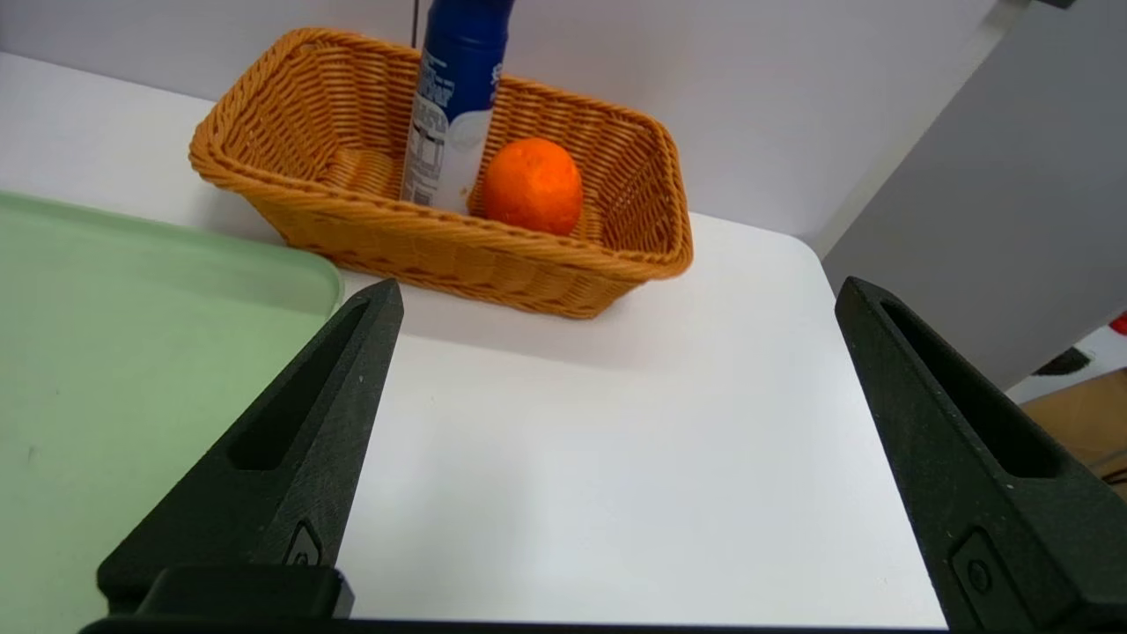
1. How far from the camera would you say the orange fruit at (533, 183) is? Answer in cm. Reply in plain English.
Roughly 38.8 cm.
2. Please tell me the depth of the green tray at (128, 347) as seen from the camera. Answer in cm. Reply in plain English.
Roughly 31.1 cm.
